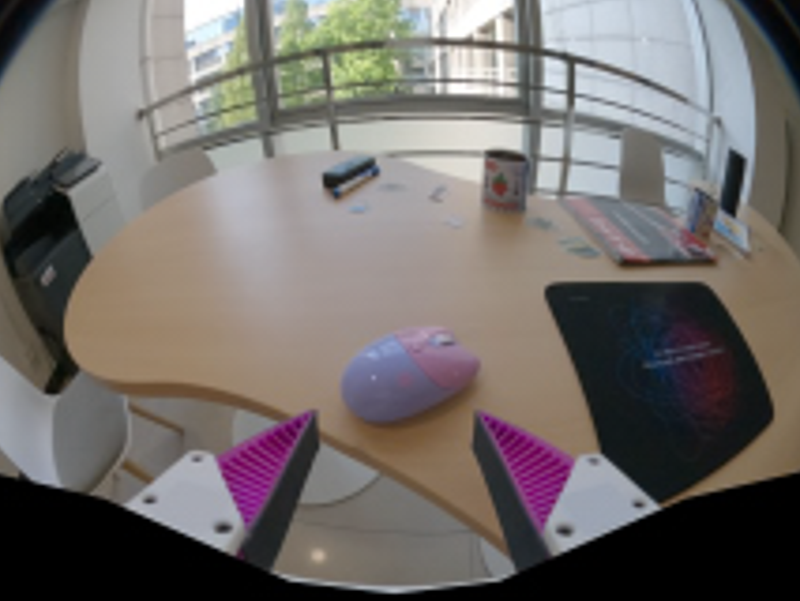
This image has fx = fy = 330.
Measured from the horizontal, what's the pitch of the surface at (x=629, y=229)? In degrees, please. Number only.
1
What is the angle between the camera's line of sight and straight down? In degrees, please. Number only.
50
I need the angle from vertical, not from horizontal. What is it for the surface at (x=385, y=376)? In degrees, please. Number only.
69
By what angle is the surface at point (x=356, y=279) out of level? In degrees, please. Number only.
0
